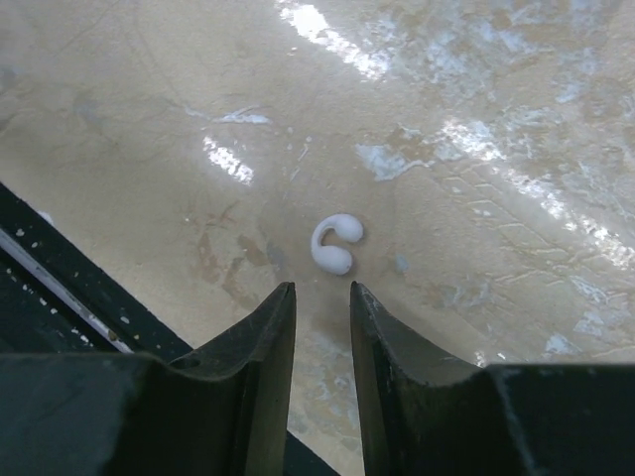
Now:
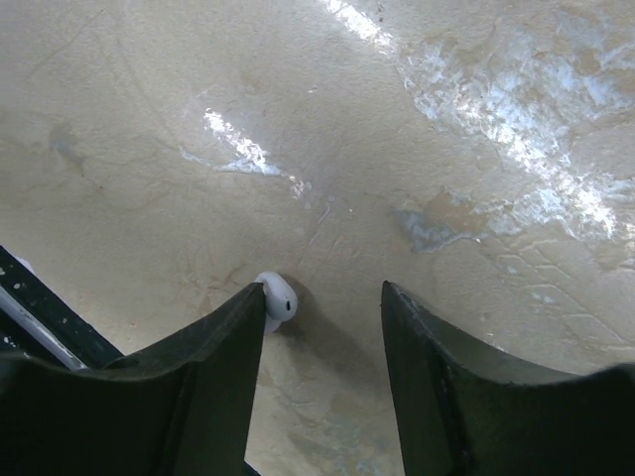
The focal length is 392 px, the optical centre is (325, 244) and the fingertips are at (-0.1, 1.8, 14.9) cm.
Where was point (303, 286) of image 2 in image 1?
[286, 217]
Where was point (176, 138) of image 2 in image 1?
[181, 97]
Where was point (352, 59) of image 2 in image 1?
[323, 26]
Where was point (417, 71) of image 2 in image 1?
[373, 33]
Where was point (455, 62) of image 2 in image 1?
[403, 25]
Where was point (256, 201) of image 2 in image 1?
[247, 146]
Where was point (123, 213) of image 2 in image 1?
[134, 164]
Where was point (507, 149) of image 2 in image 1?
[446, 90]
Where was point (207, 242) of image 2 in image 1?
[206, 184]
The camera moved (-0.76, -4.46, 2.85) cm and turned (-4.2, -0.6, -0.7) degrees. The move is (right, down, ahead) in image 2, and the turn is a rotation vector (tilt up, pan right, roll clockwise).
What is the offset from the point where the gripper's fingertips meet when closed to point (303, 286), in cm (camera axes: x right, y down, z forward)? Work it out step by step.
Match in image 1: (286, 217)
Lens distortion: small
Without the rotation = (286, 217) rotated by (4.2, 0.6, 0.7) degrees = (290, 188)
Shift in y = 188 - 286 = -98 px
Pixels from centre = 188 - 244 = -56 px
Depth = (focal length * move down - pixels from centre * move ahead) / shift = (392 * (-4.46) - (-56) * 2.85) / (-98) = (-1748.32 - (-159.6)) / (-98) = -1588.72 / (-98) = 16.2 cm
Right of the camera = (x - centre x) * depth / focal length = (303 - 325) * 16.2 / 392 = -0.9 cm
Down from the camera = (y - centre y) * depth / focal length = (286 - 244) * 16.2 / 392 = 1.7 cm
Offset = (right, down, depth) - fingertips = (-0.9, 1.7, 16.2) - (-0.1, 1.8, 14.9) = (-0.8, -0.1, 1.3) cm
Would the fingertips close on that exact spot? maybe
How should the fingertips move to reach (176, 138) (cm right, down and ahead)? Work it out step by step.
Match in image 1: (181, 97)
Lens distortion: small
Without the rotation = (181, 97) rotated by (4.2, 0.6, 0.7) degrees = (183, 62)
Shift in y = 62 - 138 = -76 px
Pixels from centre = 62 - 244 = -182 px
Depth = (focal length * move down - pixels from centre * move ahead) / shift = (392 * (-4.46) - (-182) * 2.85) / (-76) = (-1748.32 - (-518.7)) / (-76) = -1229.62 / (-76) = 16.2 cm
Right of the camera = (x - centre x) * depth / focal length = (176 - 325) * 16.2 / 392 = -6.2 cm
Down from the camera = (y - centre y) * depth / focal length = (138 - 244) * 16.2 / 392 = -4.4 cm
Offset = (right, down, depth) - fingertips = (-6.2, -4.4, 16.2) - (-0.1, 1.8, 14.9) = (-6.1, -6.2, 1.3) cm
Would the fingertips close on that exact spot? no
